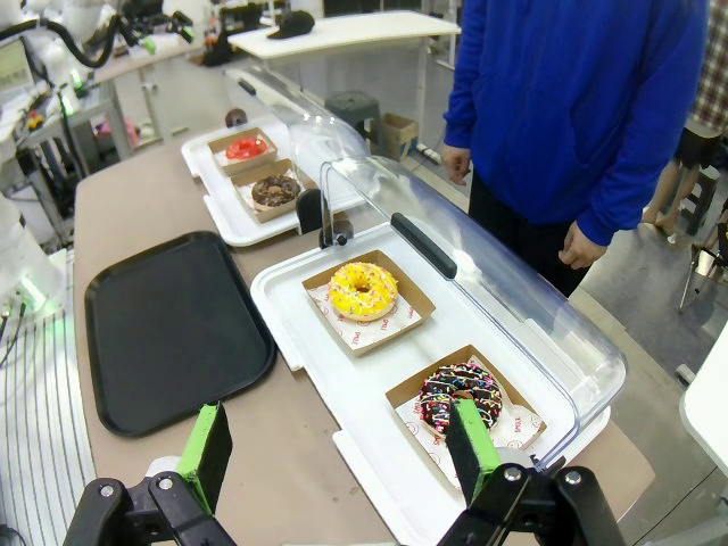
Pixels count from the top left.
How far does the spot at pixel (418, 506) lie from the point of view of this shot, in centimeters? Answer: 37.6 centimeters.
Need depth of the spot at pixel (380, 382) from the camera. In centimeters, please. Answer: 48.7 centimeters.
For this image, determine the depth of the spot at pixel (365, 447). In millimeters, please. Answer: 426 millimeters.
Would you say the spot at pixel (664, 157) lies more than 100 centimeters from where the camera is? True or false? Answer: False.
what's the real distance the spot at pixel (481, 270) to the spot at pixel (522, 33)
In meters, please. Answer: 0.461 meters.
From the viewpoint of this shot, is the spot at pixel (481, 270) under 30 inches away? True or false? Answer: True.
